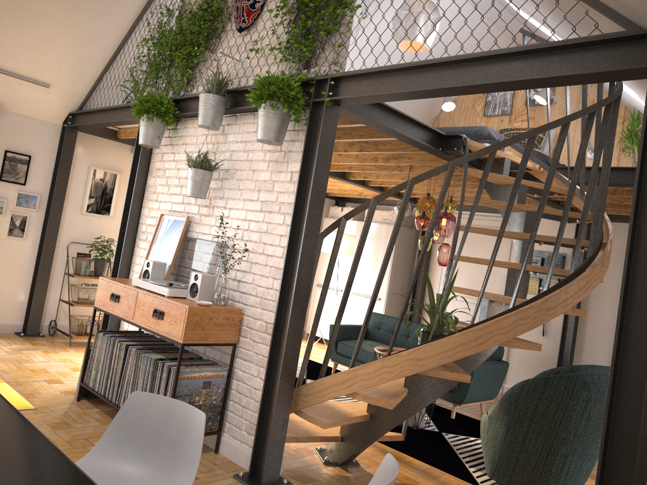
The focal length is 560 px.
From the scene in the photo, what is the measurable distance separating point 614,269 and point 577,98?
2.24m

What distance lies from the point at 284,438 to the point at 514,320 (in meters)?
1.53

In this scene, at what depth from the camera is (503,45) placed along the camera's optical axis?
25.7 ft

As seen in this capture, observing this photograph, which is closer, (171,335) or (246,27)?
(171,335)

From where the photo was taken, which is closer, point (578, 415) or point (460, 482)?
point (578, 415)

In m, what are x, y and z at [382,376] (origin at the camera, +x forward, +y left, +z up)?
(3.16, -0.33, -0.89)

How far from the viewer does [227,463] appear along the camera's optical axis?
3.56m

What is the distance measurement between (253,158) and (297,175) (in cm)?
51

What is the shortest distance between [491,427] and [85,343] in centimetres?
447

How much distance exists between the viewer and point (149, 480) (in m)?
1.75

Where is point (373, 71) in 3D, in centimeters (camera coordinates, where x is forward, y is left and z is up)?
(320, -28, 85)

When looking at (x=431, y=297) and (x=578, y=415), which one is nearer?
(x=431, y=297)

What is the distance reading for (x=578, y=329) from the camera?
6797 mm

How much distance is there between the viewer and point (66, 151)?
6258mm

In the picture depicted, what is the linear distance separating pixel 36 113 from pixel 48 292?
202 centimetres

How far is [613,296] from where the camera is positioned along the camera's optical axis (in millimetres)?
6588

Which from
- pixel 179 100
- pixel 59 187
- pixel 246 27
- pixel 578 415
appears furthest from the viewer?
pixel 59 187

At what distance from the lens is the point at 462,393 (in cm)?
551

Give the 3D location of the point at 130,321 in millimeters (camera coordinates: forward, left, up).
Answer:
(3915, 1350, -717)

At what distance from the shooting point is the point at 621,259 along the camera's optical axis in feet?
21.6

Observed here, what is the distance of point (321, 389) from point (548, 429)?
156cm

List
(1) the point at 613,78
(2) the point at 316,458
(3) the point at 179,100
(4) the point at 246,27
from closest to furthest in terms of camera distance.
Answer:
(1) the point at 613,78, (2) the point at 316,458, (4) the point at 246,27, (3) the point at 179,100

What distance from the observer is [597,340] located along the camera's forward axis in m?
6.64
